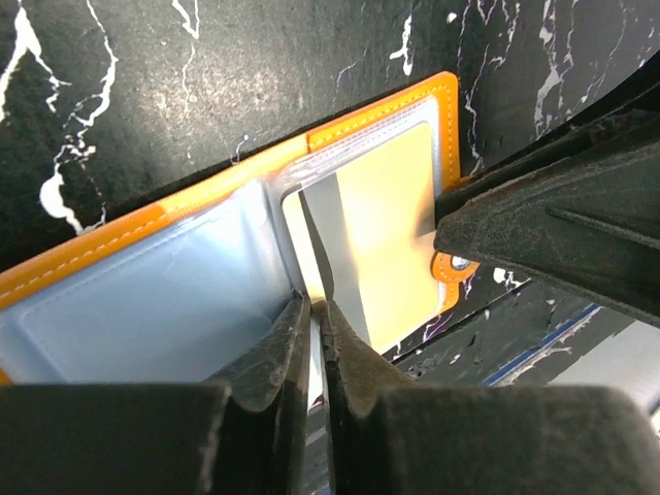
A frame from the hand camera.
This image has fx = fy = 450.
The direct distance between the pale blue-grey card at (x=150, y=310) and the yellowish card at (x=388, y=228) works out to 3 inches.
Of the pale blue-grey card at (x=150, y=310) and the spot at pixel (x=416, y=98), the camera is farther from the spot at pixel (x=416, y=98).
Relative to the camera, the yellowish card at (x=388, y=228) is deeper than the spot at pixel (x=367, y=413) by 4 inches.
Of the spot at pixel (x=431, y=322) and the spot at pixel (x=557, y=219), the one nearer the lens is the spot at pixel (x=557, y=219).
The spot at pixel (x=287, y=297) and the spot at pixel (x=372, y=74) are 3 inches apart.
